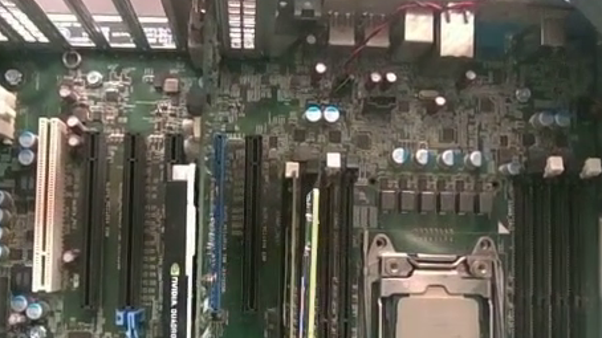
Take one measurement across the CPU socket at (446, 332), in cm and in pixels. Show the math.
Physical span: about 7.4 cm
Edge pixels: (363, 334), (504, 332)
Apparent span = sqrt((504 - 363)^2 + (334 - 332)^2) = 141 px
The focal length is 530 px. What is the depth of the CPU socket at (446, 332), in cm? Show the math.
Distance from the camera = focal length * physical span / apparent span = 530 * 7.4 / 141 = 27.8 cm
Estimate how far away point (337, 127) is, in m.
0.28
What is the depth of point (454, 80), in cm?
28.1
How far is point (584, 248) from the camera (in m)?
0.28
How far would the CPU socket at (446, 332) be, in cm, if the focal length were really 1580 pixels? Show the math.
Distance from the camera = focal length * physical span / apparent span = 1580 * 7.4 / 141 = 82.9 cm
